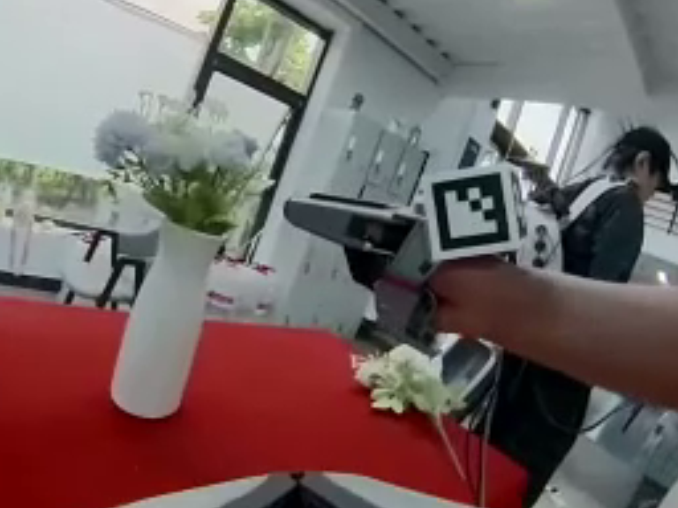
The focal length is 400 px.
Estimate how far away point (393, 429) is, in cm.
64.5
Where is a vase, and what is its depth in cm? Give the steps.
Pixel: (160, 345)
Edges: (130, 312), (198, 332)
Size in pixels = √((198 − 130)² + (332 − 312)²) = 71 px
Real size ≈ 8.2 cm
Distance from the camera = focal length × real size ÷ size in pixels = 400 × 8.2 ÷ 71 = 46.2 cm
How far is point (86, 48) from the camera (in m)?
2.36
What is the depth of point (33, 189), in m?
2.50
